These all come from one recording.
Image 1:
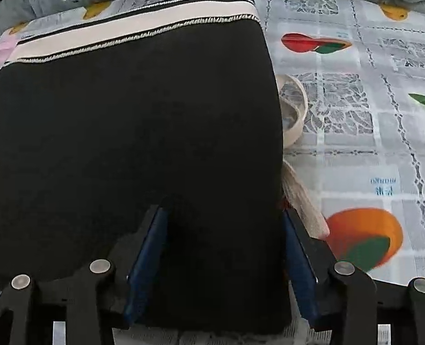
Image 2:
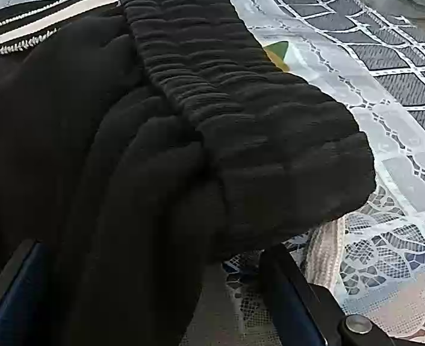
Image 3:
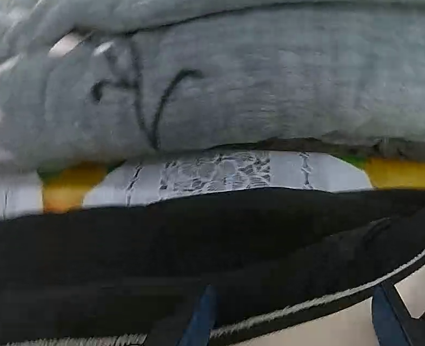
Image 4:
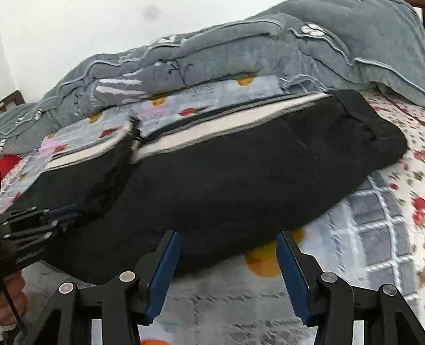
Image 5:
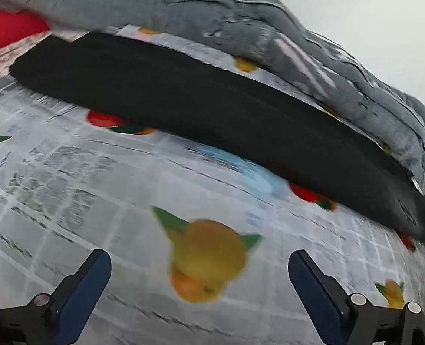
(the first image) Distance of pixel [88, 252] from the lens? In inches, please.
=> 4.4 inches
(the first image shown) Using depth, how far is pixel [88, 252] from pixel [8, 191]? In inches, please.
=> 3.1 inches
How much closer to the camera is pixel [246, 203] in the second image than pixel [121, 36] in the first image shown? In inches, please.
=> 4.6 inches
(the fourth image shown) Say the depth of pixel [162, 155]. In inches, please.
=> 12.2 inches
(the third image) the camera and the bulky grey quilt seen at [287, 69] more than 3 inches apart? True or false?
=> true
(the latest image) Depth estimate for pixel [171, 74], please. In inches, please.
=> 11.8 inches
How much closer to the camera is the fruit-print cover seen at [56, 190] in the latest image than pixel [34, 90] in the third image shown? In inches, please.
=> 2.6 inches
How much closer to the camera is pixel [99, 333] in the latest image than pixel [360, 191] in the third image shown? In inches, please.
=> 3.8 inches
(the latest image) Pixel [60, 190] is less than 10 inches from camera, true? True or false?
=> true
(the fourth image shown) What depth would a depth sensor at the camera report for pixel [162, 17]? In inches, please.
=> 26.8 inches
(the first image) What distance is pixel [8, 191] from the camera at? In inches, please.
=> 5.5 inches
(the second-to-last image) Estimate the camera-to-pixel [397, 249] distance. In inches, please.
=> 5.0 inches
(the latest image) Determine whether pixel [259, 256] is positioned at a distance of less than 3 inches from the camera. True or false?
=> false
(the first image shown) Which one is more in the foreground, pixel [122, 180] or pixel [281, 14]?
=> pixel [122, 180]
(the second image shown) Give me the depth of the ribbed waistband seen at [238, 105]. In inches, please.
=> 3.8 inches
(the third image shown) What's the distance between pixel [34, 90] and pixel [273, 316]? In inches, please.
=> 7.9 inches
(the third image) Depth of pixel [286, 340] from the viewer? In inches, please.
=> 4.1 inches
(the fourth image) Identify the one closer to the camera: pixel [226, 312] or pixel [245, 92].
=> pixel [226, 312]
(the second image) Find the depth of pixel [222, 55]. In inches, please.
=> 4.7 inches
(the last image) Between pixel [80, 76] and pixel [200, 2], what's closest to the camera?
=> pixel [80, 76]
